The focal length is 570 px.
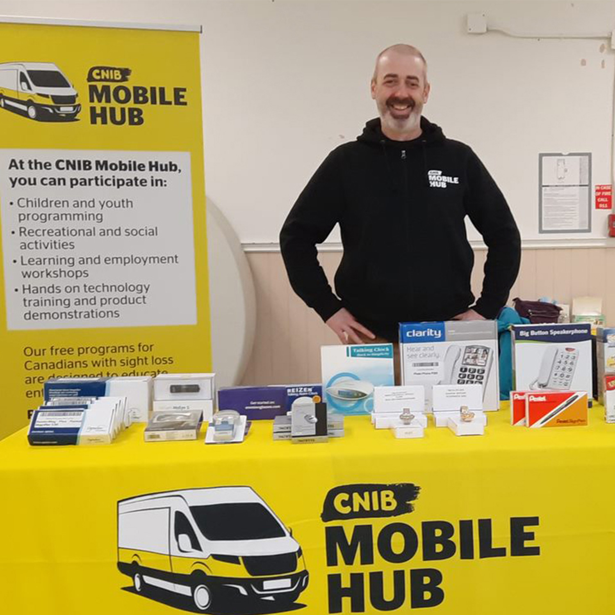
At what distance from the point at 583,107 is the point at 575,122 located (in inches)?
3.7

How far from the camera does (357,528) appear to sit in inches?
45.4

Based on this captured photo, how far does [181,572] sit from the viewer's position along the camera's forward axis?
113cm

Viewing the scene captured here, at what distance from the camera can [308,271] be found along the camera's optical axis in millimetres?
2053

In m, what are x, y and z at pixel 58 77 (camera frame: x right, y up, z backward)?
(-0.88, 0.81, -1.99)

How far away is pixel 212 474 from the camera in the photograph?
1147 mm

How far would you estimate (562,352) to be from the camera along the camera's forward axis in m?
1.42

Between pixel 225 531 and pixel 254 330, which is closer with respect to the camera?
pixel 225 531

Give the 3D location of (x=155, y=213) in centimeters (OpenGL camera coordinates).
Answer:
(-56, 35, -209)

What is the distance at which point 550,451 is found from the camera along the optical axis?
1.17 metres

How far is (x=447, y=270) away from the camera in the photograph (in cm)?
193

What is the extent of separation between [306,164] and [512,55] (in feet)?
4.21

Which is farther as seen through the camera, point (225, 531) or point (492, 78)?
point (492, 78)

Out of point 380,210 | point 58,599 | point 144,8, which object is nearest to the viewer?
point 58,599

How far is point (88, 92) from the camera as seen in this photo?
2.02m

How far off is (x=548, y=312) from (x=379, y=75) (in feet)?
5.33

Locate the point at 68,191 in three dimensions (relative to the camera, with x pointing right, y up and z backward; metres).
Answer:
(-0.85, 0.41, -2.03)

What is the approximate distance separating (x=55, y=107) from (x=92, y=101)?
0.12 m

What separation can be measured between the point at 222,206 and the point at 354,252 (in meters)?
1.36

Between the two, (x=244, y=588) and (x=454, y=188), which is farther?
(x=454, y=188)

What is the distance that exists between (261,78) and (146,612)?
2673 millimetres

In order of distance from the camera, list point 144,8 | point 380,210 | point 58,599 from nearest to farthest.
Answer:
point 58,599, point 380,210, point 144,8

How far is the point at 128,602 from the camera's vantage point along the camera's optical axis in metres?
1.12
